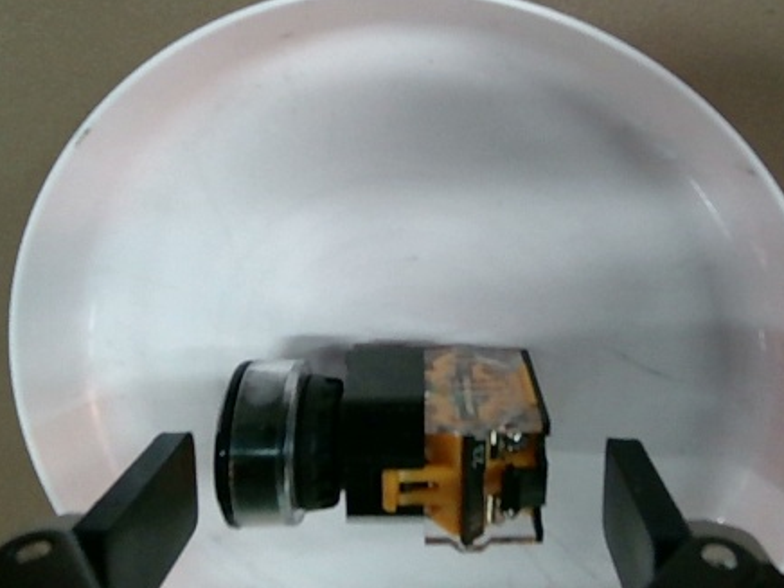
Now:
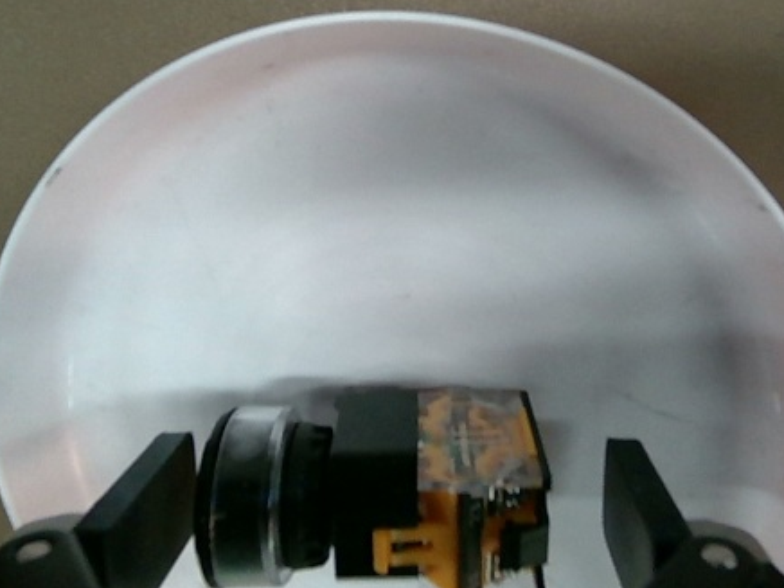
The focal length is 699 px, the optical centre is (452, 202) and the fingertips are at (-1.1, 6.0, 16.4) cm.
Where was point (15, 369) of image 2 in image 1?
[41, 326]
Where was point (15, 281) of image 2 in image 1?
[43, 241]
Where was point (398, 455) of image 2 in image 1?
[406, 402]
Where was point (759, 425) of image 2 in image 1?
[747, 397]
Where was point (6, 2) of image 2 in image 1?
out of view
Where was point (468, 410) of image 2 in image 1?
[472, 366]
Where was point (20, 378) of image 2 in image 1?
[46, 334]
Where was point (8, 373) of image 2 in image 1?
[34, 329]
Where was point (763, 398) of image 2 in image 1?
[751, 372]
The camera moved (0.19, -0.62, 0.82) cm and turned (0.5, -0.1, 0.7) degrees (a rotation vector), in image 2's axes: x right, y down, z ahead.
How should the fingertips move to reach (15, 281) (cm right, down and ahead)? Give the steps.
Match in image 1: (43, 241)
Lens distortion: small
Without the rotation = (43, 241) rotated by (-0.5, 0.1, -0.7) degrees = (45, 252)
Disparity in x = 45 - 15 = 30 px
Pixels from centre = 45 - 452 = -407 px
Depth = (focal length * move right - pixels from centre * move ahead) / disparity = (699 * 0.19 - (-407) * 0.82) / 30 = (132.81 - (-333.74)) / 30 = 466.55 / 30 = 15.6 cm
Right of the camera ~ -9.9 cm
Down from the camera ~ 1.8 cm
Offset = (right, down, depth) - fingertips = (-9.9, 1.8, 15.6) - (-1.1, 6.0, 16.4) = (-8.8, -4.2, -0.8) cm
Is that point where the fingertips would close? no
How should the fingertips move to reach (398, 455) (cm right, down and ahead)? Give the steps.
Match in image 1: (406, 402)
Lens distortion: small
Without the rotation = (406, 402) rotated by (-0.5, 0.1, -0.7) degrees = (410, 409)
Disparity in y = 409 - 455 = -46 px
Pixels from centre = 409 - 202 = 207 px
Depth = (focal length * move down - pixels from centre * move ahead) / disparity = (699 * (-0.62) - 207 * 0.82) / (-46) = (-433.38 - 169.74) / (-46) = -603.12 / (-46) = 13.1 cm
Right of the camera = (x - centre x) * depth / focal length = (398 - 452) * 13.1 / 699 = -1.0 cm
Down from the camera = (y - centre y) * depth / focal length = (455 - 202) * 13.1 / 699 = 4.7 cm
Offset = (right, down, depth) - fingertips = (-1.0, 4.7, 13.1) - (-1.1, 6.0, 16.4) = (0.1, -1.3, -3.3) cm
Is that point where the fingertips would close? maybe
